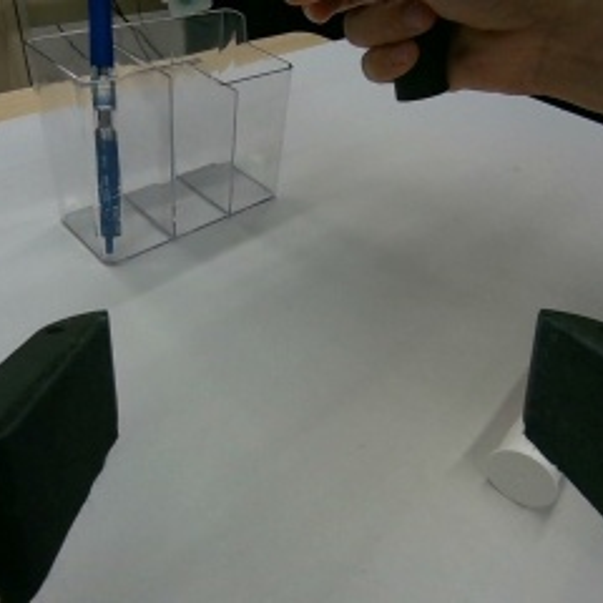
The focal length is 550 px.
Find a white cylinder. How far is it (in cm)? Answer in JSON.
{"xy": [521, 473], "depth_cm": 20.6}
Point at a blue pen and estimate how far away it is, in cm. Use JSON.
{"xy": [104, 56], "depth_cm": 26.9}
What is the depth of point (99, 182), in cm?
26.2
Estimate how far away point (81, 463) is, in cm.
8.2
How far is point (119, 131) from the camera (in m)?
0.250
